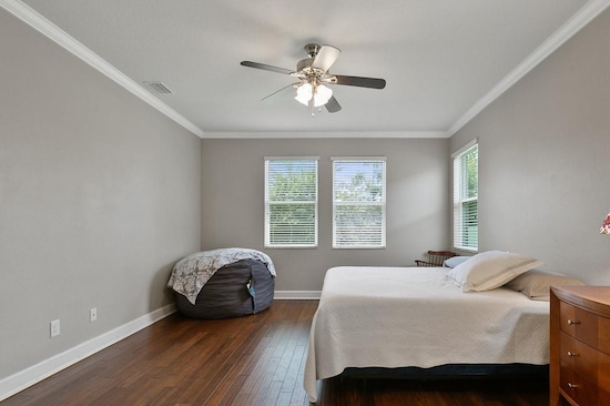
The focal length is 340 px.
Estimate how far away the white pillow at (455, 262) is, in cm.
390.2
